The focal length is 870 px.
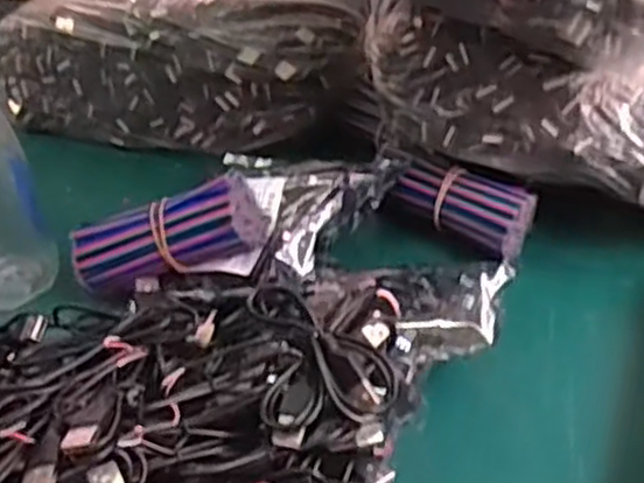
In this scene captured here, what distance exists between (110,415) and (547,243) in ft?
0.89

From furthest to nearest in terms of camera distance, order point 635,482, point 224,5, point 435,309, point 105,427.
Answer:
point 224,5 → point 435,309 → point 635,482 → point 105,427

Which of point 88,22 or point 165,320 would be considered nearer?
point 165,320

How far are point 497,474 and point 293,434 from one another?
3.78 inches

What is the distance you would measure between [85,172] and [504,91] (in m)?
0.30

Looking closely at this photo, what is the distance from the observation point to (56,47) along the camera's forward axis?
609 millimetres

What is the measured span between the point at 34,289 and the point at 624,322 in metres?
0.33

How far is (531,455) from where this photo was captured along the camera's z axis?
39.4cm

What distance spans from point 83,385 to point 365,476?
0.424 feet

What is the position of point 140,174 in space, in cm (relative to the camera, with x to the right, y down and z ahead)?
(-12.7, -4.7, 60.4)

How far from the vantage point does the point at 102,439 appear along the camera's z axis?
337 mm

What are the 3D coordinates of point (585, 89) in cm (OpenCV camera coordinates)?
(13.3, -7.7, 45.0)

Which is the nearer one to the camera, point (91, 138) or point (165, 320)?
point (165, 320)

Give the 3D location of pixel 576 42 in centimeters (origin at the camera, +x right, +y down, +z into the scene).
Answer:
(11.9, -9.3, 41.4)

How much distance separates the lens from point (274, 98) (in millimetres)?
576

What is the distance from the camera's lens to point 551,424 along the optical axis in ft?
1.33

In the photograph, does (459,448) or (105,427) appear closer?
(105,427)

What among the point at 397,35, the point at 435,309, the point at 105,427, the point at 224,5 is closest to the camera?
the point at 105,427

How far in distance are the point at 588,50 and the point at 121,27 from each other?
313 millimetres

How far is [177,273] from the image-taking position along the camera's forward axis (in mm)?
478

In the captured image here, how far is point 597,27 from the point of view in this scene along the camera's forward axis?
409 millimetres

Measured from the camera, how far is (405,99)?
0.49 metres

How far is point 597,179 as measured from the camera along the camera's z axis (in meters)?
0.46
